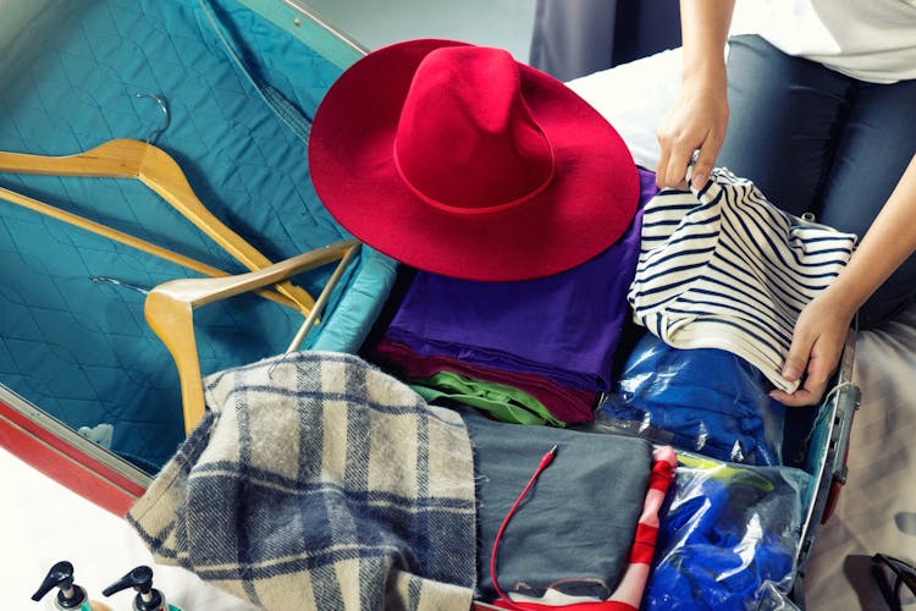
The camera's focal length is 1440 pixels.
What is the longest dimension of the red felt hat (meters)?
0.40 meters.
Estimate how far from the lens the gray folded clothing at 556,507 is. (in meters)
1.51 meters.
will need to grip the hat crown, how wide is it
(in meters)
0.17 meters.
